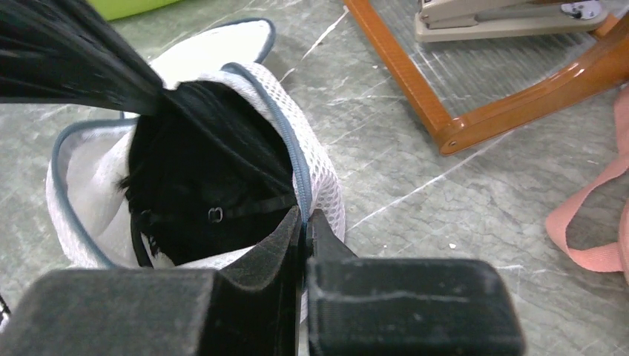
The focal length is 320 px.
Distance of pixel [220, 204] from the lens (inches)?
About 6.7 in.
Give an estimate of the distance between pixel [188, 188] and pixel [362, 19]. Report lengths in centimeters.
About 23.5 cm, straight-line.
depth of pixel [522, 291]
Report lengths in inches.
8.4 in, roughly.
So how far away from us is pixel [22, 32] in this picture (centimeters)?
Depth: 9.9 cm.
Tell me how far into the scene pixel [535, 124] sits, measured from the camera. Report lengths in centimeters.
26.3 cm.
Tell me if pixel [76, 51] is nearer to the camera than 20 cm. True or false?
True.
